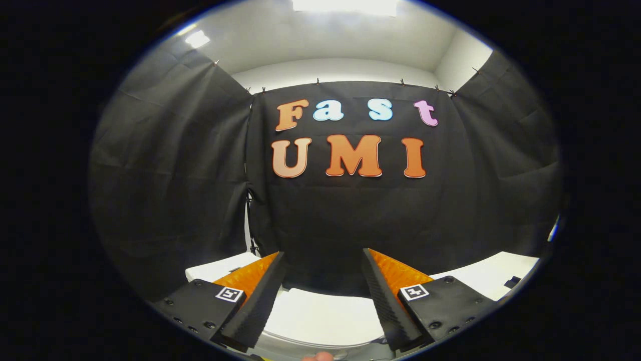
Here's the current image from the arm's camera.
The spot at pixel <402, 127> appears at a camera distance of 4 ft.
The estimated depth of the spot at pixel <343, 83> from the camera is 4 ft.
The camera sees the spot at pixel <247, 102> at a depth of 4 ft.
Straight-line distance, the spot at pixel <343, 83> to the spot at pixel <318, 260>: 6 ft.
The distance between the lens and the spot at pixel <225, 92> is 3 ft.
